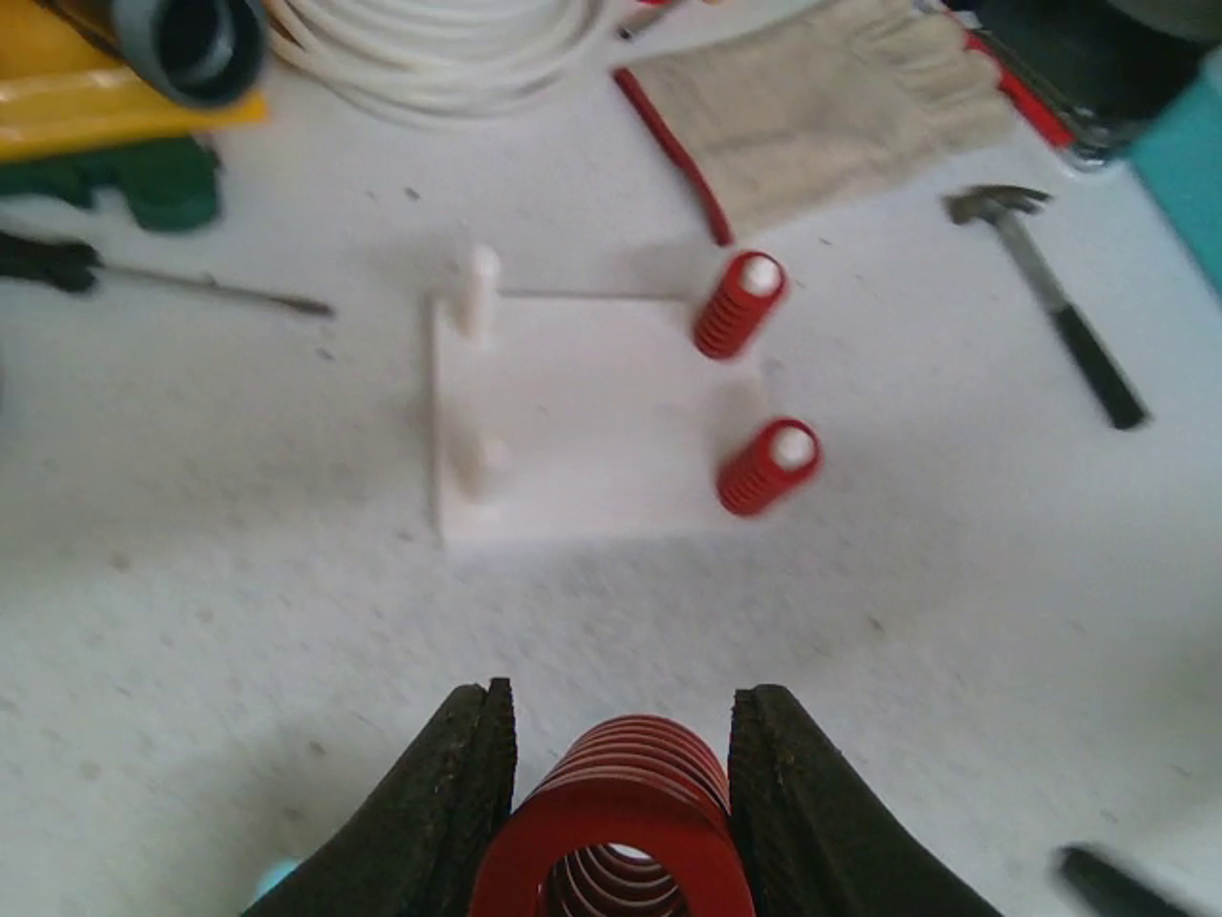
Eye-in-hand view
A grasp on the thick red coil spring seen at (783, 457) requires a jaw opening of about 2.6 centimetres.
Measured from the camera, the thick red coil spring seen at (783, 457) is 29.9 centimetres away.
